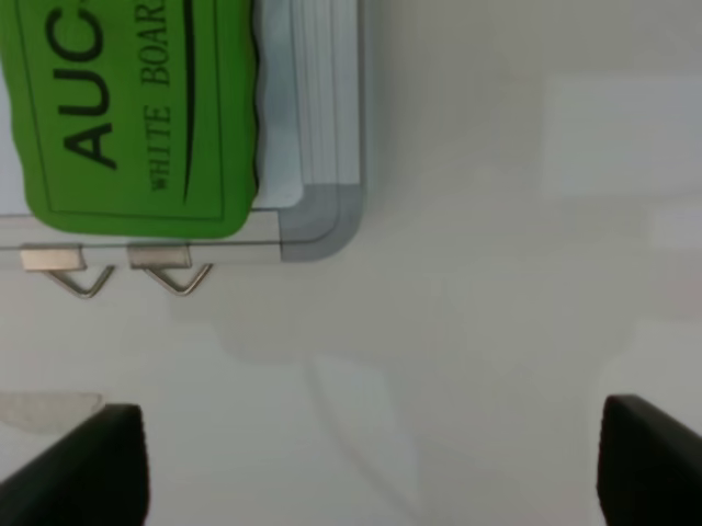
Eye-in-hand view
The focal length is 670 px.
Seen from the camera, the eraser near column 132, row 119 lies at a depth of 17 cm.
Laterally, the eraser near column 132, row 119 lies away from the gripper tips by 6 cm to the left.
